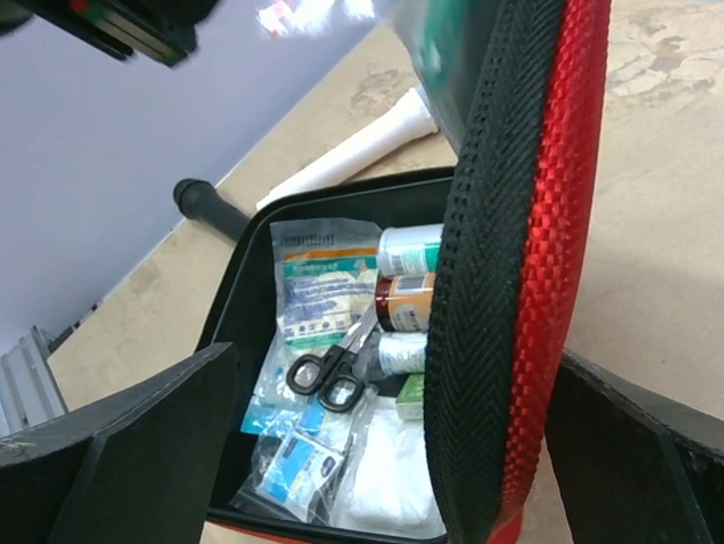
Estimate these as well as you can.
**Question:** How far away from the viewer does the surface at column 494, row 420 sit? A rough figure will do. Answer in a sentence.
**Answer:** The distance between the lens and the surface at column 494, row 420 is 0.08m.

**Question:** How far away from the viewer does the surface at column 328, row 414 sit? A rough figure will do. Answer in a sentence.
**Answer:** The distance between the lens and the surface at column 328, row 414 is 0.38m.

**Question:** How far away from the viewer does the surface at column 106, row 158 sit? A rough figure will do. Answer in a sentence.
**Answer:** The distance between the lens and the surface at column 106, row 158 is 0.65m.

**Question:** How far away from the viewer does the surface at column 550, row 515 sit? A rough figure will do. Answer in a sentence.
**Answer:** The distance between the lens and the surface at column 550, row 515 is 0.30m.

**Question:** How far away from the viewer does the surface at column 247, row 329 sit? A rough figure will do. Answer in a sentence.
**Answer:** The distance between the lens and the surface at column 247, row 329 is 0.42m.

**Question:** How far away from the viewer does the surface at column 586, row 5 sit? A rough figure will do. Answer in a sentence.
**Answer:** The distance between the lens and the surface at column 586, row 5 is 0.08m.

